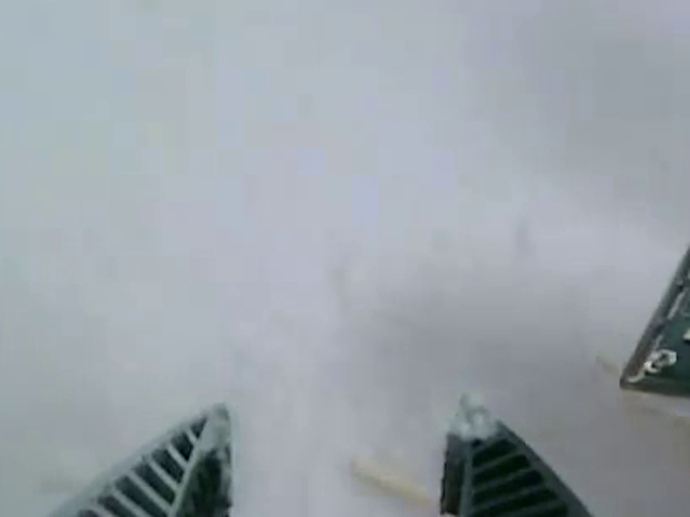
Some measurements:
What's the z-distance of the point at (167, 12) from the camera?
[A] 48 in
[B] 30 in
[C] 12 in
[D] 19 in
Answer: [C] 12 in
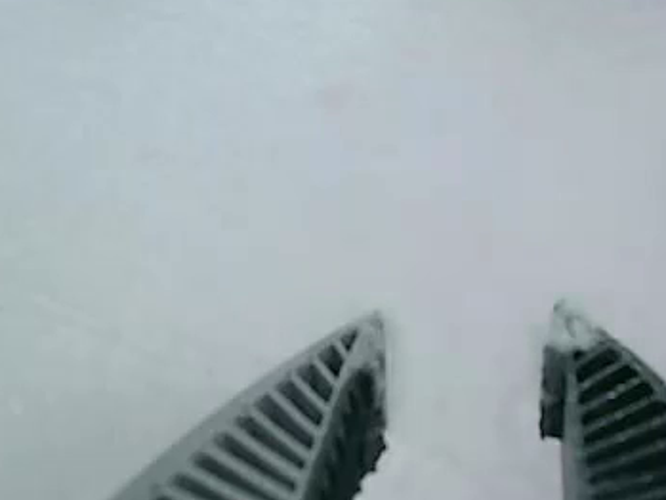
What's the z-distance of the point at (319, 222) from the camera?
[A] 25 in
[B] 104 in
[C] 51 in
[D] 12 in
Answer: [D] 12 in
